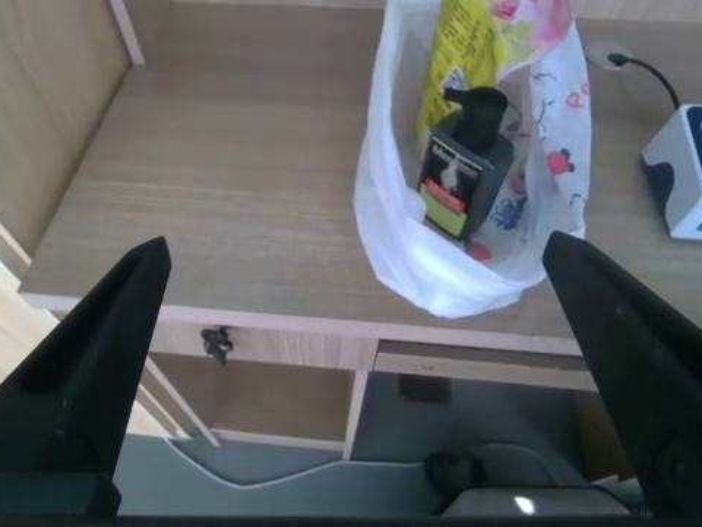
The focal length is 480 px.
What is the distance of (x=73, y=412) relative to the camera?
0.076 meters

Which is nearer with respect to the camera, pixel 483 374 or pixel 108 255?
pixel 108 255

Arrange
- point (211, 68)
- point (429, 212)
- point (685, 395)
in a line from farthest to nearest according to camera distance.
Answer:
point (211, 68) → point (429, 212) → point (685, 395)

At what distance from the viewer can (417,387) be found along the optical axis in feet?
3.560

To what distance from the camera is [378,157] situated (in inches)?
13.97

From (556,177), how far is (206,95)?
0.369 meters

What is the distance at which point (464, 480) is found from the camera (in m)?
0.979

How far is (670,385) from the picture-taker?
0.288 feet

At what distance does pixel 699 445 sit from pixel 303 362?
1.460 feet

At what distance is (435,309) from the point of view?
359mm

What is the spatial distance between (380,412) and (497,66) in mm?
818

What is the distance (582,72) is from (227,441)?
88.9 cm

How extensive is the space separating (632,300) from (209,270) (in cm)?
35.0

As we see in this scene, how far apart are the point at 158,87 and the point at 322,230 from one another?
0.913 feet

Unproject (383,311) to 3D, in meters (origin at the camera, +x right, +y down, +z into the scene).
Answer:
(0.025, 0.039, 0.395)

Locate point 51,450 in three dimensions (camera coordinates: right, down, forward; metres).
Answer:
(-0.045, 0.028, 0.070)

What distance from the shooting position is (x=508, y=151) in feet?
1.215

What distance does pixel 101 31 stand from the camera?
501 millimetres

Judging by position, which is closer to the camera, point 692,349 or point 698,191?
point 692,349

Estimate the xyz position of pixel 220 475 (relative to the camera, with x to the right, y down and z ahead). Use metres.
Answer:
(-0.264, 0.425, 0.956)

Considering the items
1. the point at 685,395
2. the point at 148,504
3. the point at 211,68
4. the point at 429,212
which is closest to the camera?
the point at 685,395

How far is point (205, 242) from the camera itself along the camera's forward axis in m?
0.424

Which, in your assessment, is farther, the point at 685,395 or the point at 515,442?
the point at 515,442
